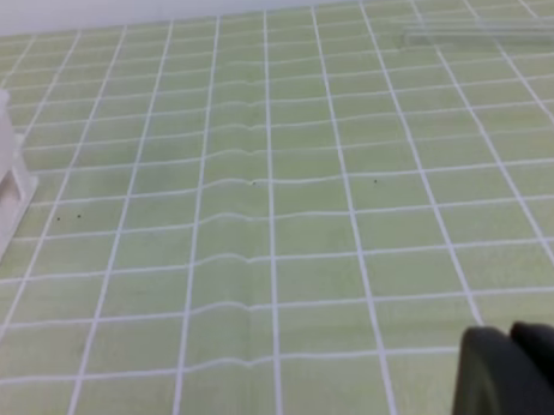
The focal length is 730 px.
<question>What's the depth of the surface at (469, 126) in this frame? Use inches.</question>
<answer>It's about 20 inches away.</answer>
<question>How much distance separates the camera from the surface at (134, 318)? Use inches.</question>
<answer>I'd say 14 inches.</answer>
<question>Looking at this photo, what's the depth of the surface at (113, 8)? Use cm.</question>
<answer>The camera is 75 centimeters from the surface at (113, 8).</answer>
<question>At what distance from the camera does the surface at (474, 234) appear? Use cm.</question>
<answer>40 centimeters or so.</answer>
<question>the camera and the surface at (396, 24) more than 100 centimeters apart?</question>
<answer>No</answer>
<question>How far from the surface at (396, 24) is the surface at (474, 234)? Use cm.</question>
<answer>I get 33 centimeters.</answer>
